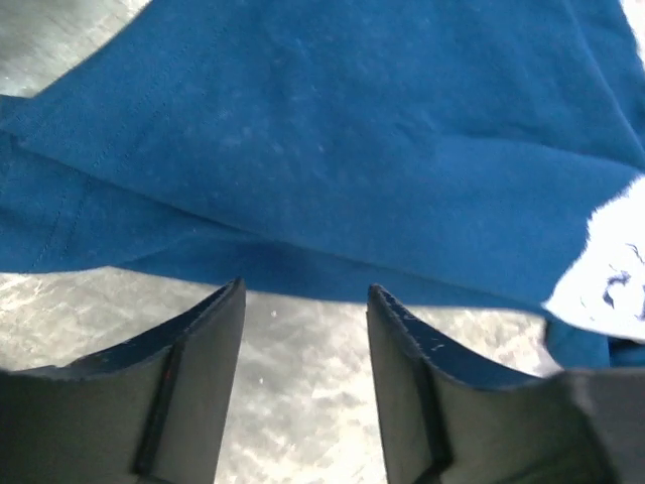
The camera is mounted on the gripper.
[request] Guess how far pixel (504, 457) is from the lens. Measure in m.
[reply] 0.042 m
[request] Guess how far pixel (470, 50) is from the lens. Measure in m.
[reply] 0.205 m
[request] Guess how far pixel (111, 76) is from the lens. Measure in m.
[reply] 0.152 m
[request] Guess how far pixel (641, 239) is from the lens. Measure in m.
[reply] 0.250 m
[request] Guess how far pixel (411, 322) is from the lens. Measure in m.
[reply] 0.105 m
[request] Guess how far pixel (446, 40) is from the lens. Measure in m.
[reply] 0.199 m
